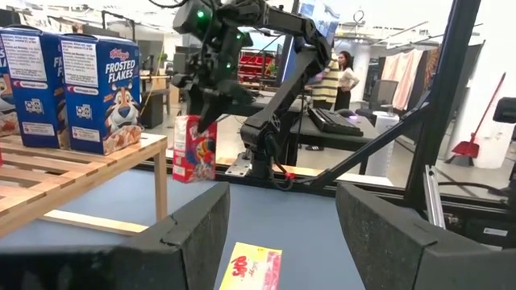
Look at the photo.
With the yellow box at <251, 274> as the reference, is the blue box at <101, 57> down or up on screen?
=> up
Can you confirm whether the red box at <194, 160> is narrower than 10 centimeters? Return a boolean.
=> true
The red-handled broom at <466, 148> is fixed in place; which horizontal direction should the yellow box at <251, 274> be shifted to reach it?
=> right
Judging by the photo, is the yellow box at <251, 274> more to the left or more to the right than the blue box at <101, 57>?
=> right
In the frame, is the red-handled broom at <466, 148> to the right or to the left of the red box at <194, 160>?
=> right
